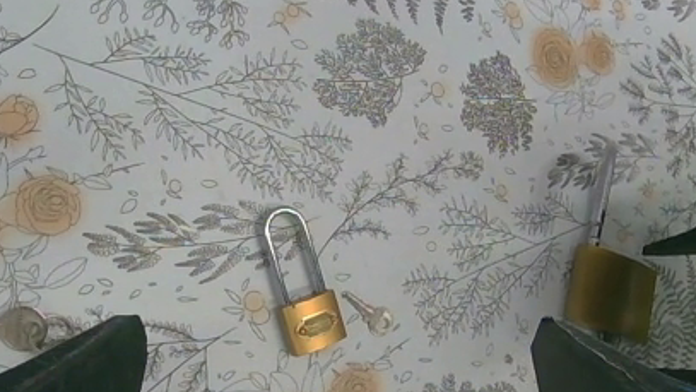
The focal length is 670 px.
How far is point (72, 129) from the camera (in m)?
0.30
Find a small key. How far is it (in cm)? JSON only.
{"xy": [19, 327], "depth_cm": 28.4}
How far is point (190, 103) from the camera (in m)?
0.32
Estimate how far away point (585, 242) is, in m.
0.44
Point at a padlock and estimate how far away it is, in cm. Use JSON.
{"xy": [312, 319], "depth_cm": 33.3}
